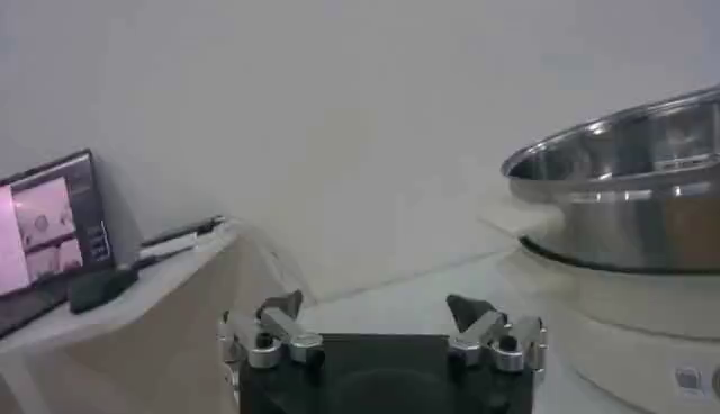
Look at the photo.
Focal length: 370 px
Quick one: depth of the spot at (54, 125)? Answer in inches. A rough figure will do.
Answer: 30 in
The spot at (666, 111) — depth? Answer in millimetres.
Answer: 429 mm
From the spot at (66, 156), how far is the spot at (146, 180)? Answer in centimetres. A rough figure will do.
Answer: 18 cm
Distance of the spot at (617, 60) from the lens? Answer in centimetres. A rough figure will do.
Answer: 61 cm
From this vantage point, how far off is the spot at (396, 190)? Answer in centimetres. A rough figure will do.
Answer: 72 cm
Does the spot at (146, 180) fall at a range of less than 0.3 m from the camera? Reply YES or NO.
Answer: NO
